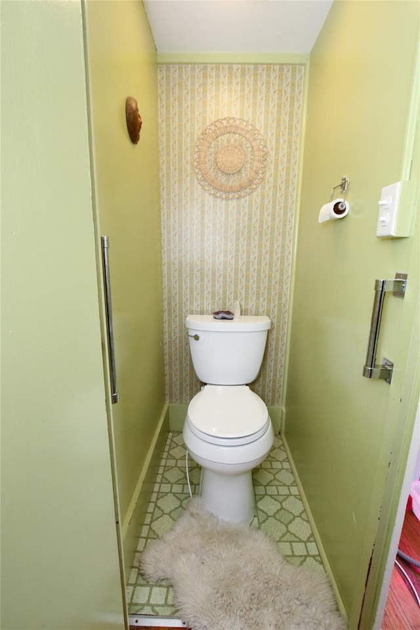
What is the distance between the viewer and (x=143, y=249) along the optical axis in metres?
1.26

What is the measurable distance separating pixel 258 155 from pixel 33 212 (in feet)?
4.58

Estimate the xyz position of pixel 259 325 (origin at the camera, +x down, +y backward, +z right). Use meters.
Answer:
(0.05, -1.47, 0.26)

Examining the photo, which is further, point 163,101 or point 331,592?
point 163,101

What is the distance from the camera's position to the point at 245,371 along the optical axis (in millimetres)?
1498

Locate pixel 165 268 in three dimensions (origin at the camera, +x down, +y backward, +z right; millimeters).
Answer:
(-282, -1647, -270)

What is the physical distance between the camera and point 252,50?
1.40 meters

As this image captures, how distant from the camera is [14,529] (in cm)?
40

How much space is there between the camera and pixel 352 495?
0.87m

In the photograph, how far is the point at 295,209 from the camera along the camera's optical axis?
156 cm

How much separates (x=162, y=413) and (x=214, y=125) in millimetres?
1683

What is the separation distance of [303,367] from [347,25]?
137 centimetres

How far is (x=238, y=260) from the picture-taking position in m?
1.63

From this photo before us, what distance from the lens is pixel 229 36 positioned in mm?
1312

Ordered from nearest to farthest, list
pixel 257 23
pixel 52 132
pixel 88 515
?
pixel 52 132 < pixel 88 515 < pixel 257 23

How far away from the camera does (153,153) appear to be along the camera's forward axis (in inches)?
56.4

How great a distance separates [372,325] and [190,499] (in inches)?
46.4

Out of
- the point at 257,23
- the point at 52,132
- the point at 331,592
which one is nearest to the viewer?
the point at 52,132

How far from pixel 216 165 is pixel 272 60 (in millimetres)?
574

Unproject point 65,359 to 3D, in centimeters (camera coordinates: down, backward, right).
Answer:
(9, -52, -27)

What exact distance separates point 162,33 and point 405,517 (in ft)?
8.39

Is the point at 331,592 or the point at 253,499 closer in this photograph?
the point at 331,592

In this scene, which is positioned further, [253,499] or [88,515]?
[253,499]
